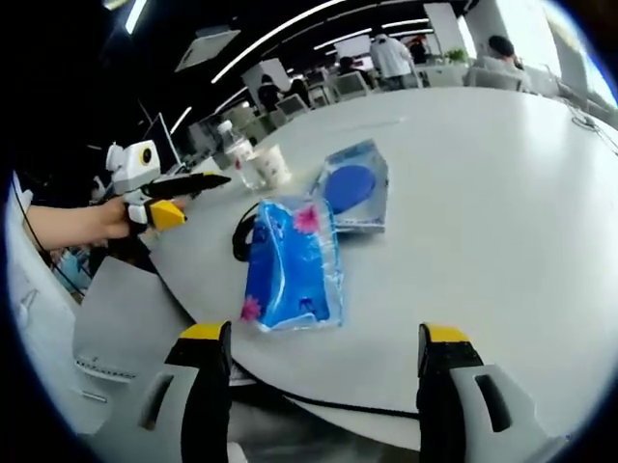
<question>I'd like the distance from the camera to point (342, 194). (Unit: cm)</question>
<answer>28.0</answer>
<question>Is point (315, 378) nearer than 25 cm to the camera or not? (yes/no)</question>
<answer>yes</answer>
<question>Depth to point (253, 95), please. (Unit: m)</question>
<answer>4.154</answer>
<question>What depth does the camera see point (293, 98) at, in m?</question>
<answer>2.604</answer>
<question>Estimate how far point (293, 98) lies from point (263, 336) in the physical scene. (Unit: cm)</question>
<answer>328.6</answer>
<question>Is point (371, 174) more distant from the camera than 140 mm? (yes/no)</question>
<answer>yes</answer>
